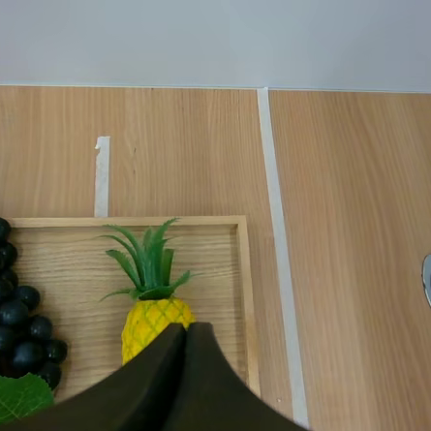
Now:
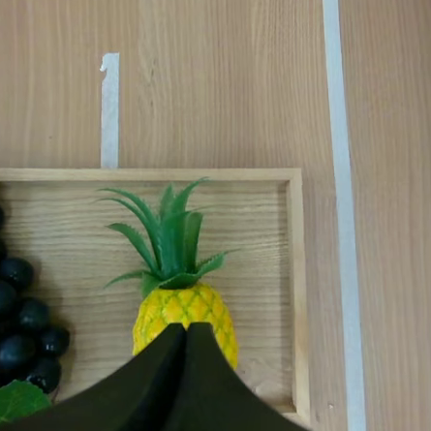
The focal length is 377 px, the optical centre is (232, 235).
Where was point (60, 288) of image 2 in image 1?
[60, 310]
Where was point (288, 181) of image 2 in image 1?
[237, 225]
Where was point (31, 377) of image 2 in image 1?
[39, 375]
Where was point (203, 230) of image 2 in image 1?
[174, 263]
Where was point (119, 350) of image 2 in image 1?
[107, 359]
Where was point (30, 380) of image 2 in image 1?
[39, 375]
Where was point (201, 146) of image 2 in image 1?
[172, 202]
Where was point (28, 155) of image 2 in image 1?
[36, 210]
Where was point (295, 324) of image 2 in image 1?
[246, 330]
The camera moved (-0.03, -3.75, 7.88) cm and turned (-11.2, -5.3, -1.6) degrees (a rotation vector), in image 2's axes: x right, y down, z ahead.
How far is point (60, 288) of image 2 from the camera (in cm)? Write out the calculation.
Match in image 1: (60, 310)
Lens distortion: small
Corrected for the turn = (60, 310) rotated by (11.2, 5.3, 1.6) degrees = (102, 230)
Disparity in y = 230 − 288 = -58 px
Pixels from centre = 230 − 235 = -5 px
Depth = (focal length × move down − pixels from centre × move ahead) ÷ disparity = (377 × (-3.75) − (-5) × 7.88) ÷ (-58) = (-1413.75 − (-39.4)) ÷ (-58) = -1374.35 ÷ (-58) = 23.7 cm
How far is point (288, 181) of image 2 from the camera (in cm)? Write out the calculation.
Match in image 1: (237, 225)
Lens distortion: small
Corrected for the turn = (237, 225) rotated by (11.2, 5.3, 1.6) degrees = (274, 150)
Disparity in y = 150 − 181 = -31 px
Pixels from centre = 150 − 235 = -85 px
Depth = (focal length × move down − pixels from centre × move ahead) ÷ disparity = (377 × (-3.75) − (-85) × 7.88) ÷ (-31) = (-1413.75 − (-669.8)) ÷ (-31) = -743.95 ÷ (-31) = 24.0 cm
